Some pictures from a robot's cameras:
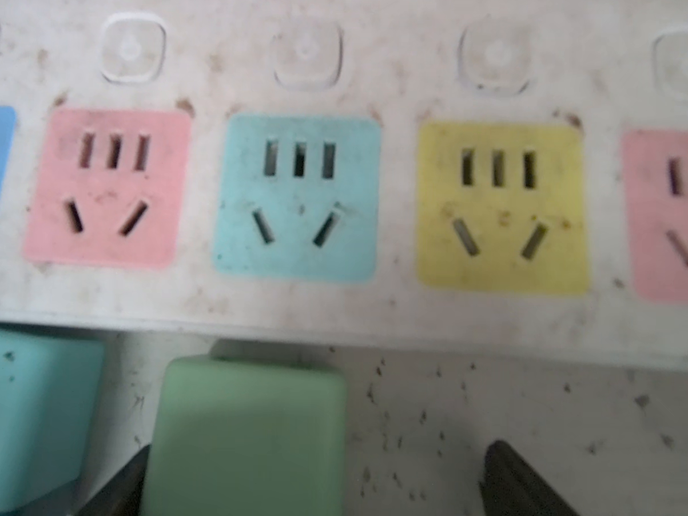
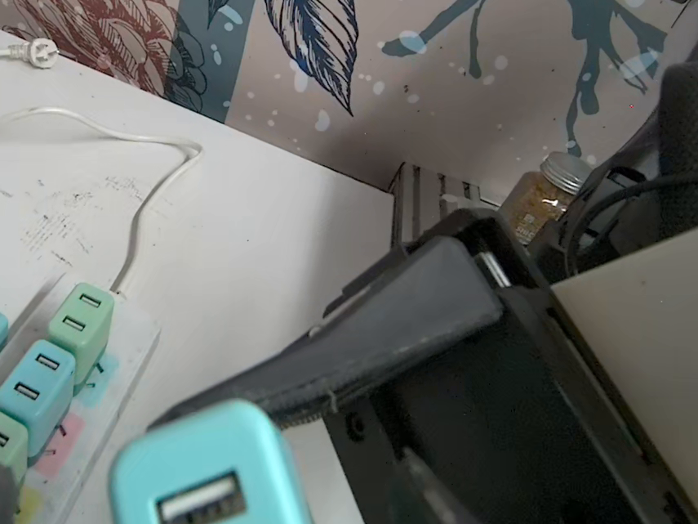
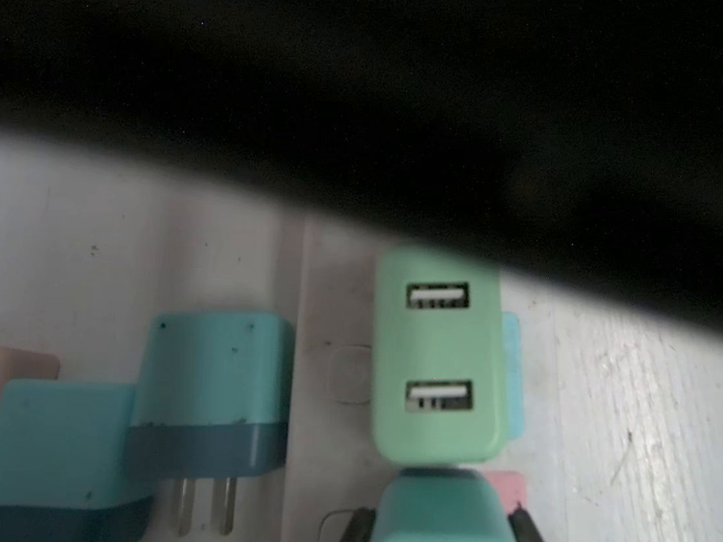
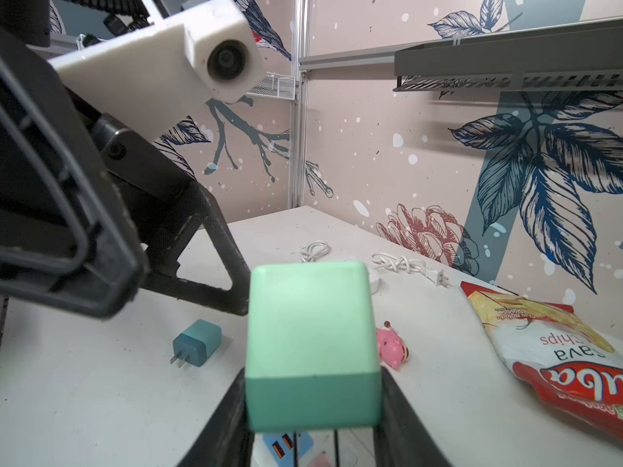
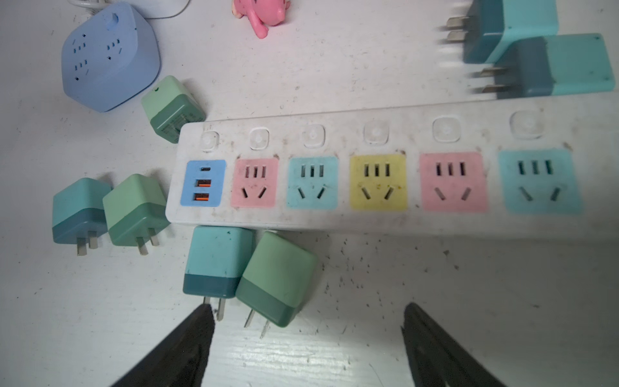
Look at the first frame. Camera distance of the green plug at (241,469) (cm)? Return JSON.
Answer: {"estimate_cm": 7.6}
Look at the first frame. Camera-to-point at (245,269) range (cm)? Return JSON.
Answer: {"estimate_cm": 7.9}
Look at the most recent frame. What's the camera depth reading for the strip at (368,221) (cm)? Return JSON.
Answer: {"estimate_cm": 13.3}
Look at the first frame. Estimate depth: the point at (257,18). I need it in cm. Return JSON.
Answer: {"estimate_cm": 8.7}
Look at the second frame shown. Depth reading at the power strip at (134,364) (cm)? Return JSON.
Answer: {"estimate_cm": 33.9}
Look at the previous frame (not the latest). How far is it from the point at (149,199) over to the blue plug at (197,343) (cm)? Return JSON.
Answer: {"estimate_cm": 23.6}
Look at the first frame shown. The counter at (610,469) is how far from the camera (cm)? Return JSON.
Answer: {"estimate_cm": 10.2}
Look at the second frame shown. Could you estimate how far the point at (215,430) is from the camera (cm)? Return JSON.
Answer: {"estimate_cm": 8.1}
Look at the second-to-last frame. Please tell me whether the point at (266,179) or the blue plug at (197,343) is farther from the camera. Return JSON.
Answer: {"estimate": "point at (266,179)"}
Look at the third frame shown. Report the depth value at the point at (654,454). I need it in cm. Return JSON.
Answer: {"estimate_cm": 13.6}
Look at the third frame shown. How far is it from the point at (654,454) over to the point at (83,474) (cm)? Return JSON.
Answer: {"estimate_cm": 17.6}
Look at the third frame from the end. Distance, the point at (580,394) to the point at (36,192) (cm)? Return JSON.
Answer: {"estimate_cm": 21.8}
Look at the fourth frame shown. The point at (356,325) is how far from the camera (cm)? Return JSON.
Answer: {"estimate_cm": 7.9}
